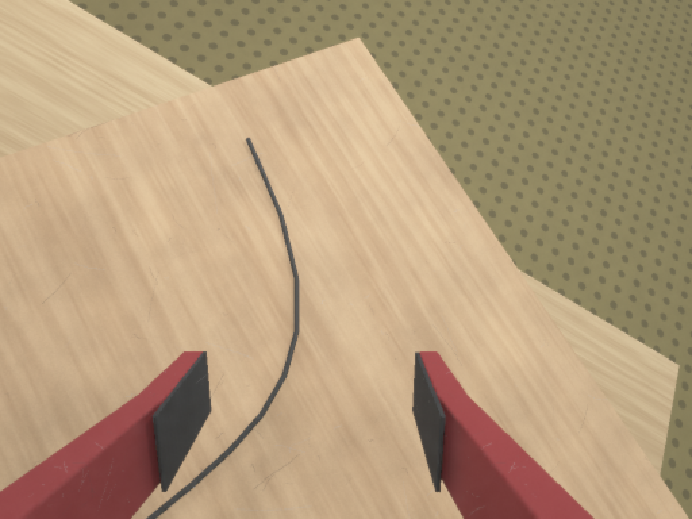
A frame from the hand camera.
what depth is pixel <541, 126> at
(a) 115 cm
(b) 210 cm
a

Who's farther from the camera here, pixel <679, 325> or pixel <634, 123>?
(a) pixel <679, 325>
(b) pixel <634, 123>
b

Of pixel <291, 356> and pixel <516, 137>, which is a longer way from the camera?
(a) pixel <291, 356>
(b) pixel <516, 137>
b

What distance is pixel <146, 138> from the camera at?
(a) 24 cm
(b) 44 cm
a

Quick one: depth of pixel <600, 514>?
(a) 34 cm
(b) 24 cm
(c) 50 cm
b

